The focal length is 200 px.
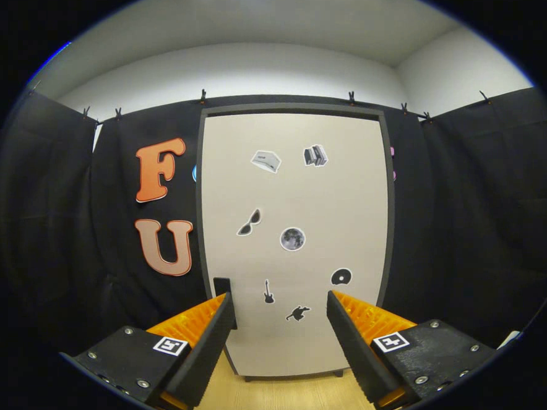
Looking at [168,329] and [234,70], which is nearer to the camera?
[168,329]

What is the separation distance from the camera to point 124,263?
2.538 ft

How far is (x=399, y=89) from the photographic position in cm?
134.5

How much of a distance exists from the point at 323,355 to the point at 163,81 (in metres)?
2.002

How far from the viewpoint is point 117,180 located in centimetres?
79.5

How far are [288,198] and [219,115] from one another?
8.95 inches

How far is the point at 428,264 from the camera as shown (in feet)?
2.937

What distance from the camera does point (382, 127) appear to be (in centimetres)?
35.6

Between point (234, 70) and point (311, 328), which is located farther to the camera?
point (234, 70)

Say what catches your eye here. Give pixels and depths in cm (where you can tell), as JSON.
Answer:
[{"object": "light wood floor", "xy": [281, 402]}, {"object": "shoe cabinet", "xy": [294, 241], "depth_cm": 34.7}, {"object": "small dark handle", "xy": [221, 287], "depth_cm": 33.0}]

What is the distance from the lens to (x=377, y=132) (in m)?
0.354

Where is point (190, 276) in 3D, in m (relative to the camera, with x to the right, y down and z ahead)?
(-0.361, 0.352, 0.779)

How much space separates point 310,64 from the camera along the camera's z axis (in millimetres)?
1272

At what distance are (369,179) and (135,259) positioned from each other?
39.80 inches

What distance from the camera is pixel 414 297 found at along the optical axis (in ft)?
2.942

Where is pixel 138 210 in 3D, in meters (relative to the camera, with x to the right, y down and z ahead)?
(-0.623, 0.024, 0.788)

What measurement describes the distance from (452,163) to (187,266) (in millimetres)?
1465

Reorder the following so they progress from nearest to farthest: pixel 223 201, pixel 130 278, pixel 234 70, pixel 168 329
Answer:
pixel 168 329, pixel 223 201, pixel 130 278, pixel 234 70
